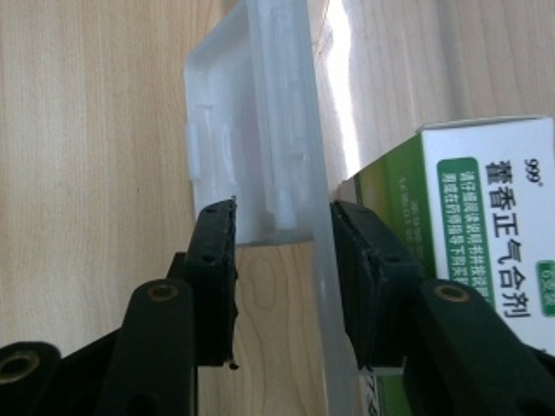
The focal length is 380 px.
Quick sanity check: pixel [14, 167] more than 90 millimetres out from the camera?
yes

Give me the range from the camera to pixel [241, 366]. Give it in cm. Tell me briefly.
In camera coordinates, pixel [241, 366] has a depth of 17.2 centimetres.

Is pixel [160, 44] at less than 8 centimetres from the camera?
no

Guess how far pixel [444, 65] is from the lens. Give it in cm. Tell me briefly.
The estimated depth of pixel [444, 65] from the camera is 18.4 centimetres.

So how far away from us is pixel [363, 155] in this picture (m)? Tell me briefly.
From where the picture was taken, pixel [363, 155] is about 0.180 metres away.

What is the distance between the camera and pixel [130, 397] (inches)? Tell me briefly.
Pixel [130, 397] appears at a camera distance of 1.8 inches.

